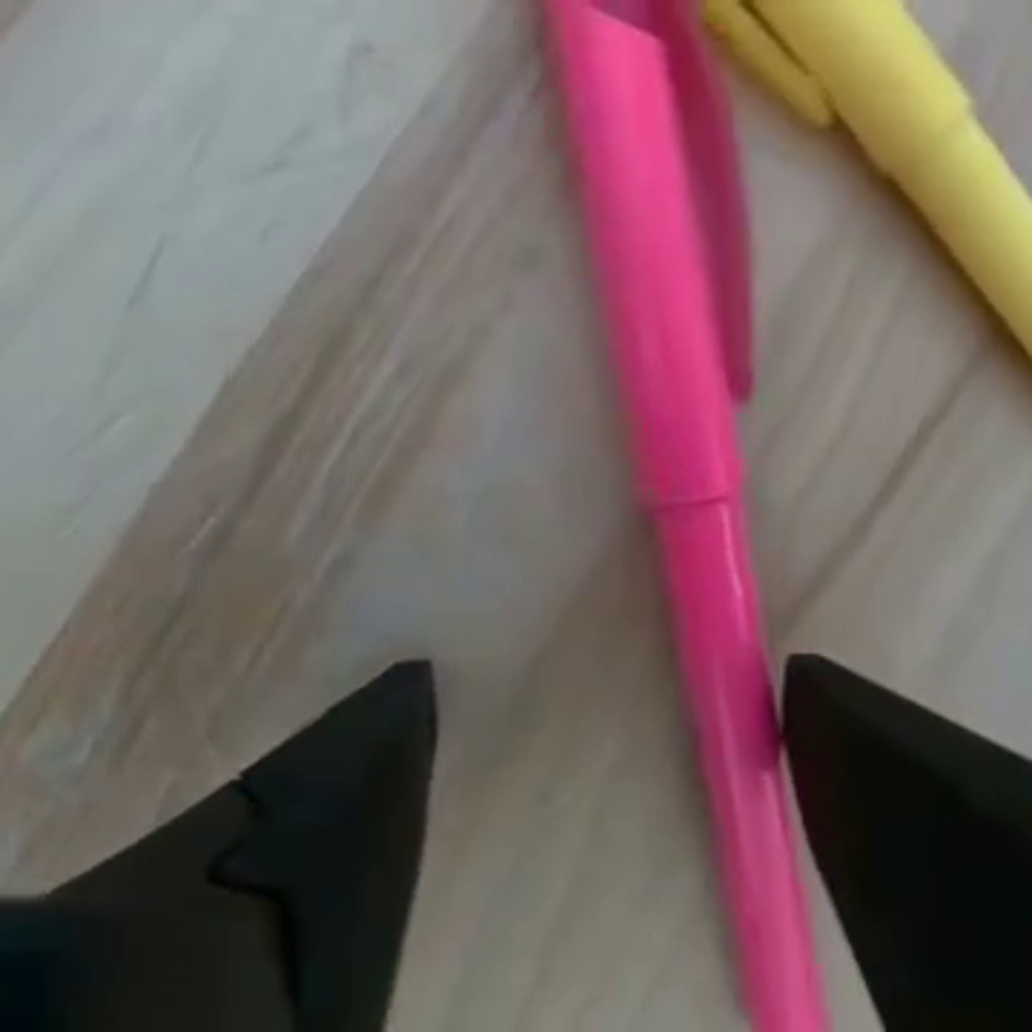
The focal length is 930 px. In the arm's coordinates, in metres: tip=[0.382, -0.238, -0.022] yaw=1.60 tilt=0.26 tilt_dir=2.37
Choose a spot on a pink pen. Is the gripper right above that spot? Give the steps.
Pink pen: at (663, 431)
Spot straight below the gripper: (596, 686)
Gap right in the picture: about 0.006 m
Gap up in the picture: about 0.030 m
Picture right, in the arm's axes = (cos(yaw), sin(yaw)) = (cos(1.60), sin(1.60)) = (-0.029, 1.000)
Picture up, in the arm's axes = (-sin(yaw), cos(yaw)) = (-1.000, -0.029)
Move = gap right * picture right + gap up * picture up = 0.006 * (-0.029, 1.000) + 0.030 * (-1.000, -0.029) = (-0.030, 0.005) m
Target = tip + move = (0.382, -0.238) + (-0.030, 0.005) = (0.352, -0.233) m
Distance to move = sqrt((-0.030)^2 + 0.005^2) = 0.030 m
Lined up (within 0.02 m)? 0.030 >= 0.02, so no
